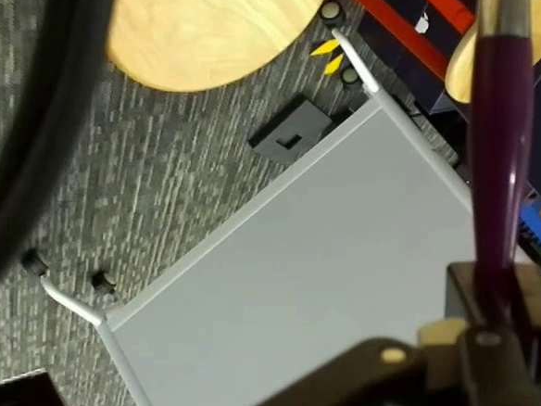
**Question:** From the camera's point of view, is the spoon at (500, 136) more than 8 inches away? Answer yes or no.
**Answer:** No.

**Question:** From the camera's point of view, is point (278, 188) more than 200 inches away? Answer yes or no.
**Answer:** No.

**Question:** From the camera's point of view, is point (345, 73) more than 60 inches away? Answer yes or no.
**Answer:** Yes.

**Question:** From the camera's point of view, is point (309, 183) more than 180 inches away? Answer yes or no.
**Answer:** No.

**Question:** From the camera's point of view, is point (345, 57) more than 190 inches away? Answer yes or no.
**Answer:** No.

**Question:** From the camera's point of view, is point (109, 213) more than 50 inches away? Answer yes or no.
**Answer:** Yes.

